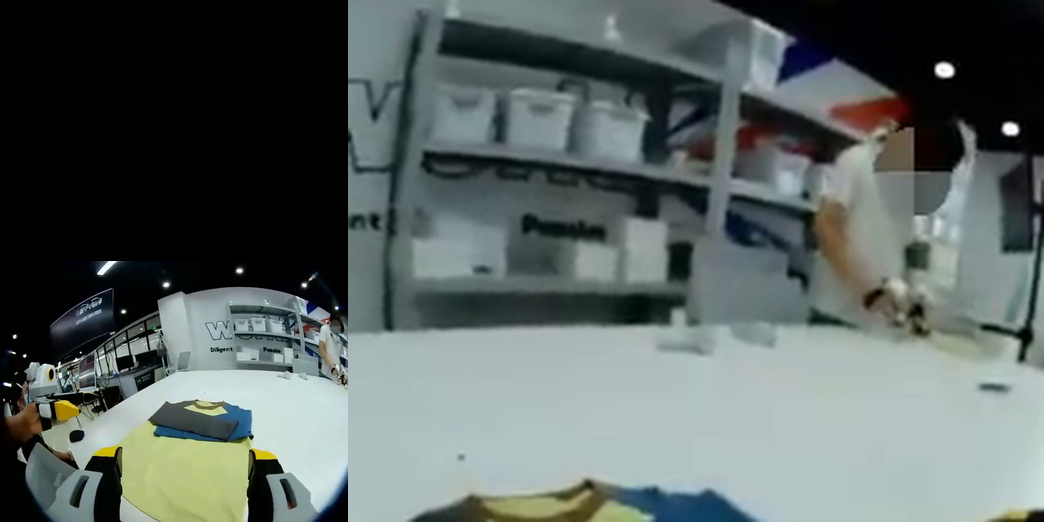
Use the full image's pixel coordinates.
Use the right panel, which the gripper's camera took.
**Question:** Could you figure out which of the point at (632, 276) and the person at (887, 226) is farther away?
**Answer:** The point at (632, 276).

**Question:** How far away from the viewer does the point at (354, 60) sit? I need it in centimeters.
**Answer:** 217.5 centimeters.

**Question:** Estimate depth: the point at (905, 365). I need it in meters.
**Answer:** 1.350 meters.

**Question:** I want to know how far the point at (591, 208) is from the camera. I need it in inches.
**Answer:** 122.1 inches.

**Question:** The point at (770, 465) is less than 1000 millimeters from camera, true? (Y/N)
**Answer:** Y.

